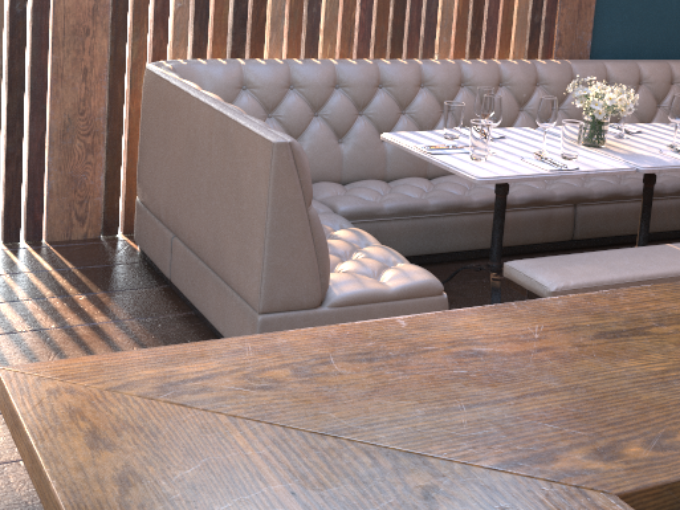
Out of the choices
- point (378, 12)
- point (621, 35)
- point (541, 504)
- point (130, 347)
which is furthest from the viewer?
point (621, 35)

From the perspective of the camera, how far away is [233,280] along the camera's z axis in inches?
169

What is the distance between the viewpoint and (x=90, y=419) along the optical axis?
5.36 feet

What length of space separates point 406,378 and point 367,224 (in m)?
3.51

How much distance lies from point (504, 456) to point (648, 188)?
12.9ft

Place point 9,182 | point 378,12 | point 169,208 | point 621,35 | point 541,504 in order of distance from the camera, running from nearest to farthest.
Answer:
point 541,504
point 169,208
point 9,182
point 378,12
point 621,35

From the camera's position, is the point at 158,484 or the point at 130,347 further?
the point at 130,347

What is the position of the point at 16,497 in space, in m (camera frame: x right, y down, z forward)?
(-0.87, 0.65, 3.41)

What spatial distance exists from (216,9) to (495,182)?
182 centimetres

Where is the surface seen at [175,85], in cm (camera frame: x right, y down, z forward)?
(-67, -69, 481)

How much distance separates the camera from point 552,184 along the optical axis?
232 inches

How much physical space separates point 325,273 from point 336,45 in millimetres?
1998

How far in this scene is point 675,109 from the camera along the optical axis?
510 centimetres

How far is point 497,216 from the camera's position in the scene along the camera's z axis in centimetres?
497

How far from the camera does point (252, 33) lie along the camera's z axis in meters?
5.63

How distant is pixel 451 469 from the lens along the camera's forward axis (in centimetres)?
155

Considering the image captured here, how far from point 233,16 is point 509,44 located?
1604 mm

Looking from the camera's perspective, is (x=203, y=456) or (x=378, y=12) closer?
(x=203, y=456)

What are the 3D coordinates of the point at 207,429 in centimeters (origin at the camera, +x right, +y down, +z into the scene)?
(-17, 23, 162)

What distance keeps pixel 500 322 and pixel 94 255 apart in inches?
142

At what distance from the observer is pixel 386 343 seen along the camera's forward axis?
193 cm

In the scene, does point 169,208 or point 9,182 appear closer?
point 169,208

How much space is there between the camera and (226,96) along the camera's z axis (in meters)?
5.41
